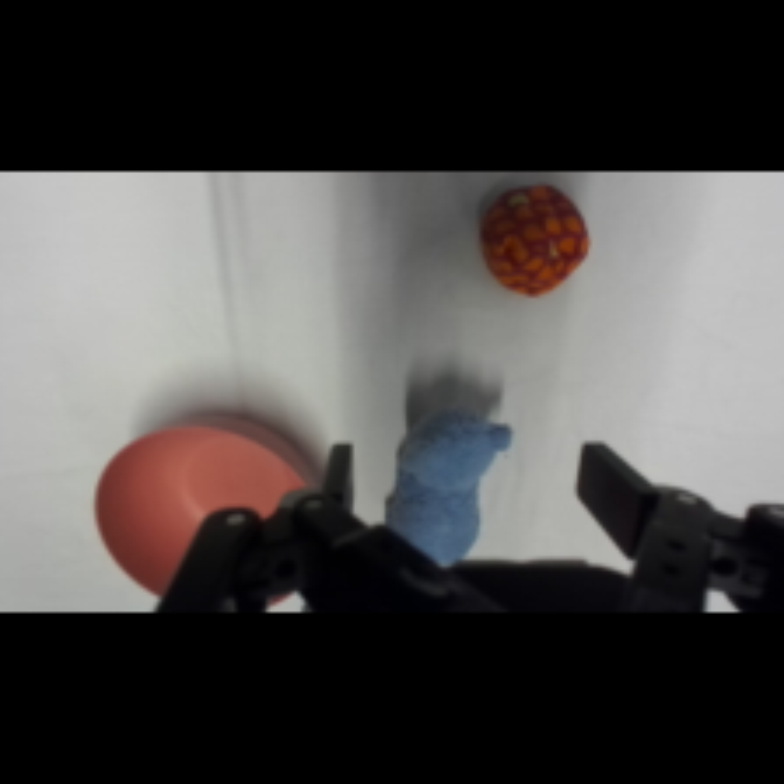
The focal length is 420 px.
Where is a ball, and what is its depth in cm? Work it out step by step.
Location: (533, 239)
Endpoints: (495, 201), (569, 275)
Apparent span = √((569 - 495)² + (275 - 201)²) = 105 px
Actual span ≈ 6.6 cm
Depth = focal length × actual span / apparent span = 420 × 6.6 / 105 = 26.4 cm
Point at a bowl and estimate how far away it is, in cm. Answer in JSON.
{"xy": [183, 509], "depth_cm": 37.8}
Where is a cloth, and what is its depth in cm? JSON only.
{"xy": [446, 481], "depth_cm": 29.3}
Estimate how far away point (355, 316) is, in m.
0.32
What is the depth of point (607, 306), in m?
0.31
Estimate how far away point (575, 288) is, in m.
0.31
